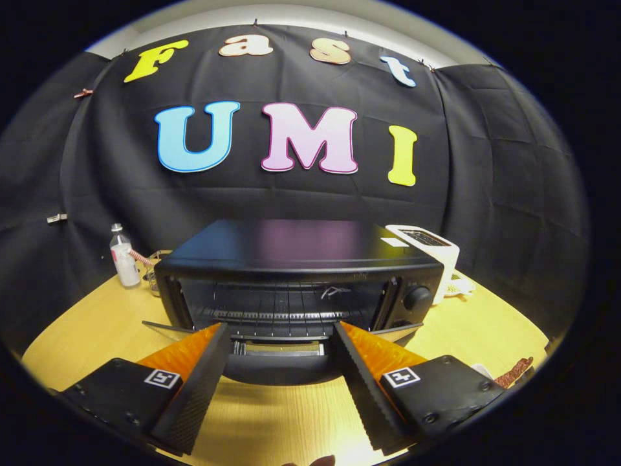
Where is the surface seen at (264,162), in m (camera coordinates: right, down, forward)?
(-0.153, -0.285, 0.696)

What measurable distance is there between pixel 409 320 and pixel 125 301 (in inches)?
21.95

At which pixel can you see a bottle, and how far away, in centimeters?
[123,257], 35.5 centimeters

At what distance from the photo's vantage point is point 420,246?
0.389 meters

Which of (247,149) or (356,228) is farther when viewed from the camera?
(247,149)

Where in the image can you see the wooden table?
(87, 330)

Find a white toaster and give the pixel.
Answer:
(430, 250)

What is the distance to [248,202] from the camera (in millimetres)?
713

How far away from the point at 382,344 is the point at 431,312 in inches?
14.43

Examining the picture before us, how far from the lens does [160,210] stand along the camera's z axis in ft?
2.021

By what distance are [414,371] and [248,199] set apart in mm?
727

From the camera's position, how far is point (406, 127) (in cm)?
80.2

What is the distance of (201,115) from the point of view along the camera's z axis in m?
0.578

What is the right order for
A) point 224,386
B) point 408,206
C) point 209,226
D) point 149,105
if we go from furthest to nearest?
point 408,206 > point 149,105 > point 209,226 > point 224,386

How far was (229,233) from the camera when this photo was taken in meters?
0.288

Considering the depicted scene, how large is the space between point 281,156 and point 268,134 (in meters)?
0.107

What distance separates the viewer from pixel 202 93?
1.801ft

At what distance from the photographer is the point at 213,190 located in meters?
0.668

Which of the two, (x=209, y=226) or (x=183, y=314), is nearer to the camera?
(x=183, y=314)

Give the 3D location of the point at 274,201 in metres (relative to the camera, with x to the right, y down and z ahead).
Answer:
(-0.125, -0.129, 0.738)

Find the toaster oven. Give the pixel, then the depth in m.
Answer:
[301,278], 0.190 m
